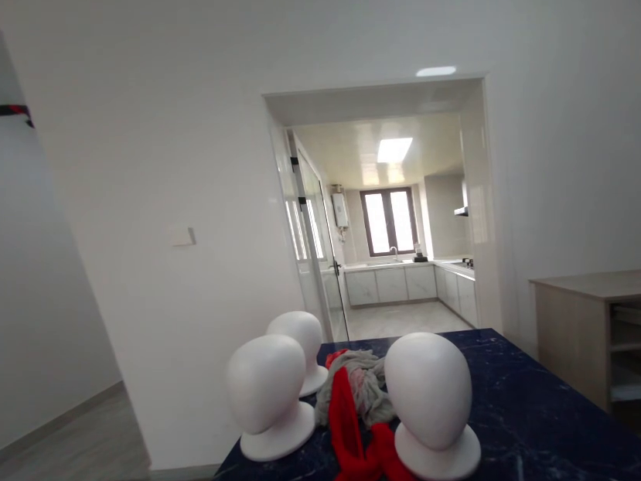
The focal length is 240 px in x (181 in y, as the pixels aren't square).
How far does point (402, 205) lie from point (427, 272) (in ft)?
5.12

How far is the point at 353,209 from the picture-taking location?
4.33 m

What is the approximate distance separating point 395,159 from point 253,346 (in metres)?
2.59

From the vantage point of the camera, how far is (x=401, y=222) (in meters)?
4.11

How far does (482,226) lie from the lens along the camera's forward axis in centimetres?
97.4

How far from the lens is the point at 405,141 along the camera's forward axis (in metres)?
2.18

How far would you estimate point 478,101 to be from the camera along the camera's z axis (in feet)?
2.87

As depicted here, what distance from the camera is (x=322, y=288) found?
1352 millimetres

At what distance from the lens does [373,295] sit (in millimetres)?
3852

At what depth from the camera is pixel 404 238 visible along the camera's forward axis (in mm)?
4077

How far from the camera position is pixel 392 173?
12.826ft

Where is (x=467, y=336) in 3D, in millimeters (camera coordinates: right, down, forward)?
(591, 516, 848)

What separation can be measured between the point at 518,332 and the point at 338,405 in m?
0.91

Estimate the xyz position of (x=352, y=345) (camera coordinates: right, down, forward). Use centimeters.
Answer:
(13.3, 60.3, 100.3)

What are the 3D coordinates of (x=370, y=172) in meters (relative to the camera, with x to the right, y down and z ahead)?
(0.765, -1.384, 3.829)

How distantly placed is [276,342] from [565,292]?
3.276ft

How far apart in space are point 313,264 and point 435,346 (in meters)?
0.96

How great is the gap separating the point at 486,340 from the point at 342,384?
593 millimetres
